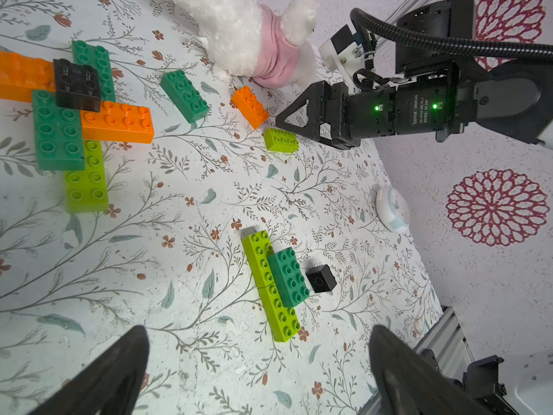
Depth of the floral mat located at (168, 230) from the viewer?

about 10.1 inches

Depth of pixel (214, 85) from the viewer?

about 14.8 inches

Depth of pixel (175, 233) from the viewer?

about 10.3 inches

Depth of pixel (387, 202) from the viewer?

about 22.3 inches

Depth of pixel (183, 88) from the viewer?

about 12.1 inches

Depth of pixel (193, 78) from the viewer?

about 13.9 inches

What's the camera depth reading for pixel (493, 202)?

about 23.3 inches

